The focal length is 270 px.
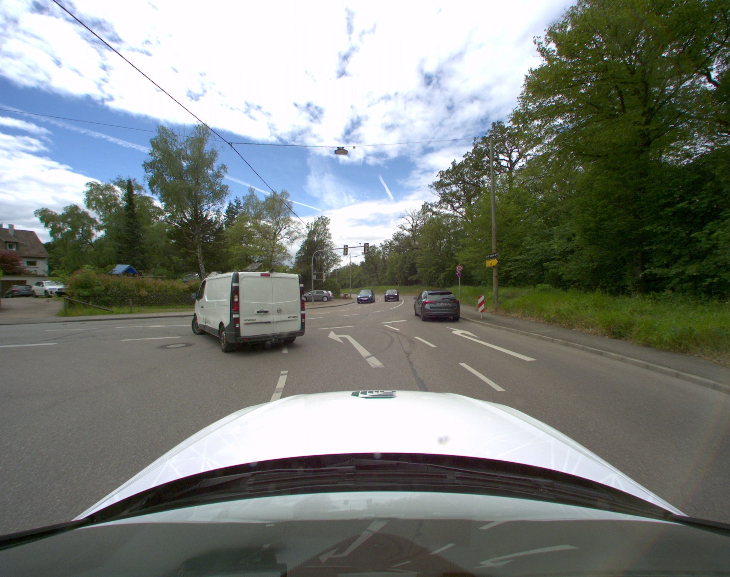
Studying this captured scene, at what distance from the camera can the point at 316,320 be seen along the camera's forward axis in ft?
44.3

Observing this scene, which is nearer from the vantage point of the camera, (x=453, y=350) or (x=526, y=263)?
(x=453, y=350)

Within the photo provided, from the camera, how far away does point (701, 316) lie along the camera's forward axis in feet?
18.9

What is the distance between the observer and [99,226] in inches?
1617

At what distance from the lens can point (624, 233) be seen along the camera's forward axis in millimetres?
10731

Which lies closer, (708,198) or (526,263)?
(708,198)

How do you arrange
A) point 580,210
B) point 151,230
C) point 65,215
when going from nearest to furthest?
point 580,210 → point 65,215 → point 151,230

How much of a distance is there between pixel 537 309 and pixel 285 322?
9.80 metres

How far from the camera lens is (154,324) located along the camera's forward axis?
40.2 ft

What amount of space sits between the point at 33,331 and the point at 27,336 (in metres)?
1.65

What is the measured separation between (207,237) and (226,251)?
2492 millimetres

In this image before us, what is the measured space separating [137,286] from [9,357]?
15164 mm

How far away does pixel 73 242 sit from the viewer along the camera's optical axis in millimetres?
34409

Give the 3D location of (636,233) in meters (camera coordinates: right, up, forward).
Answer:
(10.43, 2.05, 10.68)

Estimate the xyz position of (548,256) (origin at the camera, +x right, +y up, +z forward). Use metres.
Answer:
(11.26, 1.89, 17.25)

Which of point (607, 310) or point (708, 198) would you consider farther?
point (708, 198)

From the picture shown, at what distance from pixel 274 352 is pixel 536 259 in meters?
17.4

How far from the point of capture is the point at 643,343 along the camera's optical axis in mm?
6406

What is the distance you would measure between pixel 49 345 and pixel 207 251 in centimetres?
2615

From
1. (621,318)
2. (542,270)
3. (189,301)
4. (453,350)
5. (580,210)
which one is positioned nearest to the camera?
(453,350)

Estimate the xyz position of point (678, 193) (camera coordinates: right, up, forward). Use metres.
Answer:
(10.60, 3.18, 9.41)

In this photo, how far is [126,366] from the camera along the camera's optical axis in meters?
5.43

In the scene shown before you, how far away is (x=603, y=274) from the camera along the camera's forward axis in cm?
1363
